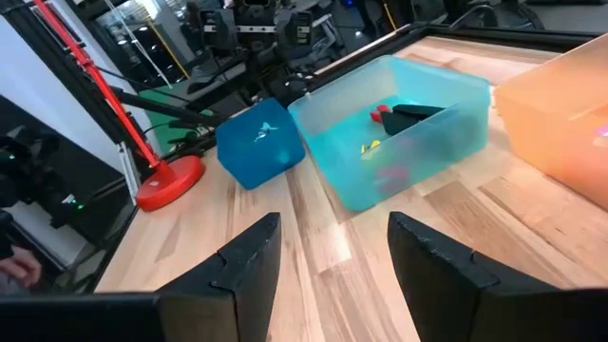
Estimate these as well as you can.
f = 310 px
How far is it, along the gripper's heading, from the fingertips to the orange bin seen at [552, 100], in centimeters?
20.5
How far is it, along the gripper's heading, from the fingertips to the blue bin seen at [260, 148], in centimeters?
34.0
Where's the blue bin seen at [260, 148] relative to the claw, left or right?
left
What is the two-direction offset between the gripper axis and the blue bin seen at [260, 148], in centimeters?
left: 8.1; down: 7.2
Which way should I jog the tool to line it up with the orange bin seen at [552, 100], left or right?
right
